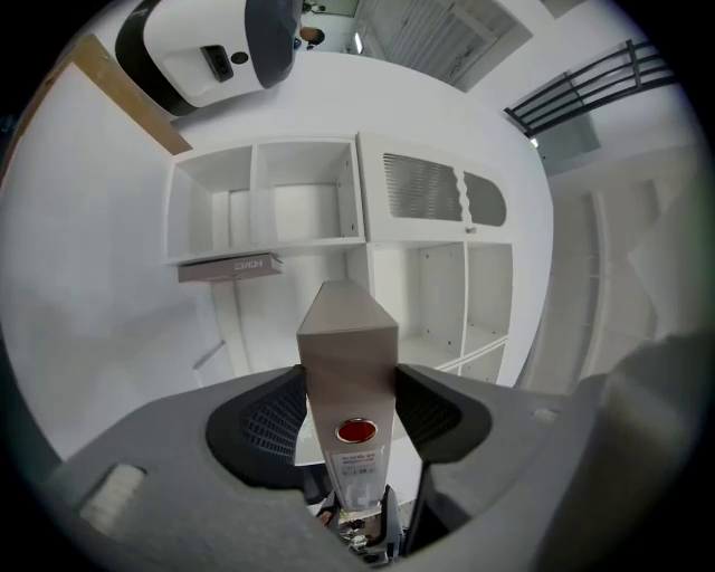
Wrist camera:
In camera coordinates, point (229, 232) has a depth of 0.525 m.
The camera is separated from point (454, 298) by 0.541 m.
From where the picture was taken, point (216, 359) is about 0.457 m away.
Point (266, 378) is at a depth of 0.068 m.
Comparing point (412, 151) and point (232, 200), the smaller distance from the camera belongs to point (412, 151).
